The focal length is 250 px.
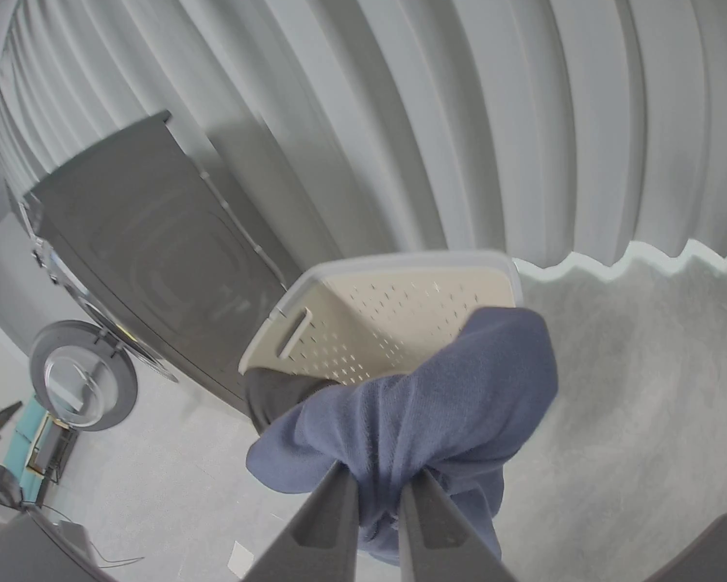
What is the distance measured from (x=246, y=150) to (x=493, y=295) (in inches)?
31.47

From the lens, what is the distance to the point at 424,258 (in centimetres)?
37.3

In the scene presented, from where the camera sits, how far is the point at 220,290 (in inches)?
23.47

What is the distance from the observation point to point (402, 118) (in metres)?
0.561

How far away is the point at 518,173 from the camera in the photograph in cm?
54.5

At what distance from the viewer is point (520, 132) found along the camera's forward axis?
471 millimetres

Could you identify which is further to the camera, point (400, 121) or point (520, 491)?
point (400, 121)

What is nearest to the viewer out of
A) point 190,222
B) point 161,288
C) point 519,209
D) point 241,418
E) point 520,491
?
point 520,491

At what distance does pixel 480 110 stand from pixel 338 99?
0.336 meters

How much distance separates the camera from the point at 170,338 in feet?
1.537

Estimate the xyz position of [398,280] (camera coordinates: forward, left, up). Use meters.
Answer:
(0.420, -0.058, 0.018)

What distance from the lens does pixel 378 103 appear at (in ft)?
1.700

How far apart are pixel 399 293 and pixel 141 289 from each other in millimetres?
527

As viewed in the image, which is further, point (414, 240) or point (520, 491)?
point (414, 240)

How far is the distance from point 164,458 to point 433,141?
4.932 feet

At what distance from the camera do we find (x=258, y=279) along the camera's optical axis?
706 millimetres

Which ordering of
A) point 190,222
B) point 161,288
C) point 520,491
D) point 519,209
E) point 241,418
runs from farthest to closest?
point 241,418
point 519,209
point 190,222
point 161,288
point 520,491

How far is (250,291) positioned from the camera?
0.678m

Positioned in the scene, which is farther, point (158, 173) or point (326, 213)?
point (326, 213)

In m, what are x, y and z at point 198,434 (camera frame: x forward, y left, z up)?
(0.799, 0.666, -0.552)

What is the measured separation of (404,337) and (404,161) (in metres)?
0.440

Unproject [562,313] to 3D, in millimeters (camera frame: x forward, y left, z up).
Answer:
(556, -525, -48)

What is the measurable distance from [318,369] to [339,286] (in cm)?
17.3
